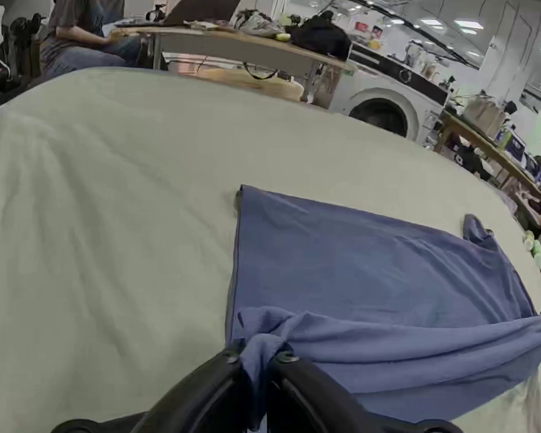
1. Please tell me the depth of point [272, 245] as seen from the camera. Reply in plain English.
The depth is 25.7 cm.
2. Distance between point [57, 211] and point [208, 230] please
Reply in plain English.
approx 18.1 cm
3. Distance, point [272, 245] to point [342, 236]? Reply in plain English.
My estimate is 9.9 cm.
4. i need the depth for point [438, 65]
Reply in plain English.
It's about 95.4 cm away.
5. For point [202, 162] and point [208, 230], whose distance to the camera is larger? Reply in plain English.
Point [202, 162], by depth.
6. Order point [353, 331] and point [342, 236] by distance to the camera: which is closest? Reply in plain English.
Point [353, 331] is in front.
